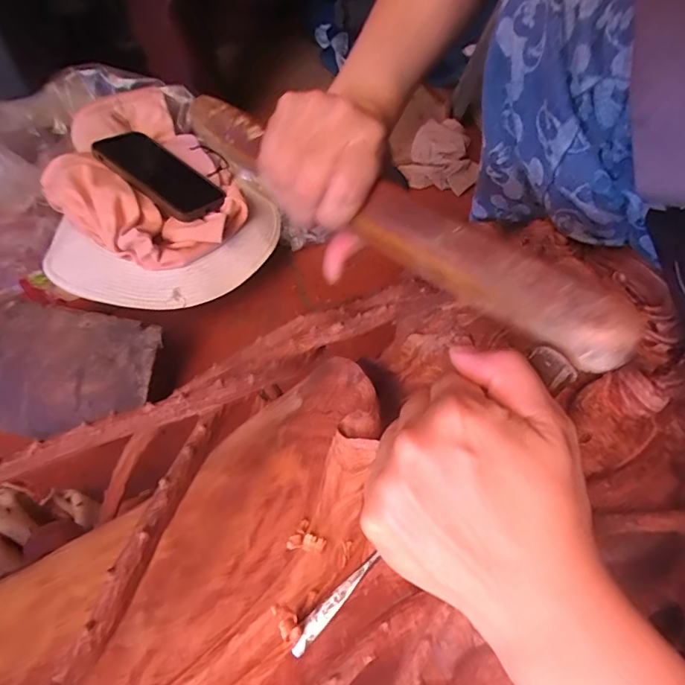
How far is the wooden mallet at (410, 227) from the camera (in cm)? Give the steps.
Edge pixels: (195, 101), (635, 351)
Actual size ≈ 27.8 cm
Size in pixels = √((635 - 195)² + (351 - 101)²) = 506 px
Focal length ≈ 470 px
Distance from the camera = focal length × actual size / size in pixels = 470 × 27.8 / 506 = 25.8 cm
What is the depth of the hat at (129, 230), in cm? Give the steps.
Edge pixels: (45, 197), (267, 199)
Actual size ≈ 28.3 cm
Size in pixels = √((267 - 45)² + (199 - 197)²) = 222 px
Distance from the camera = focal length × actual size / size in pixels = 470 × 28.3 / 222 = 59.9 cm
